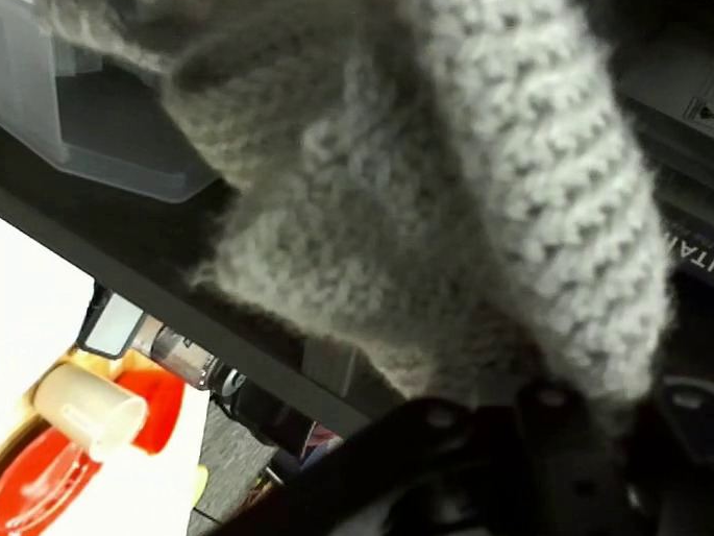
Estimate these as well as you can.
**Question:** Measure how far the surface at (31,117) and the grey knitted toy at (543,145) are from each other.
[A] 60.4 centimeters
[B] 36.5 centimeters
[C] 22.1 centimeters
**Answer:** B

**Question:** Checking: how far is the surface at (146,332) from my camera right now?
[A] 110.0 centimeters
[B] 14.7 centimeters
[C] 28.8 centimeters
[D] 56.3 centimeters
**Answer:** A

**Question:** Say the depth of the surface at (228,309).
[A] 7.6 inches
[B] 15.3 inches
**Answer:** B

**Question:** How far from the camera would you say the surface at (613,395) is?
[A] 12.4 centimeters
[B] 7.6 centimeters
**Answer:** A

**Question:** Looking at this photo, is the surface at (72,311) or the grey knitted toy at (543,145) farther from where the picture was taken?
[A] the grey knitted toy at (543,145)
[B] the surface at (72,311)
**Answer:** B

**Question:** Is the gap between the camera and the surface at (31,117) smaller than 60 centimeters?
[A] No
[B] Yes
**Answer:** B

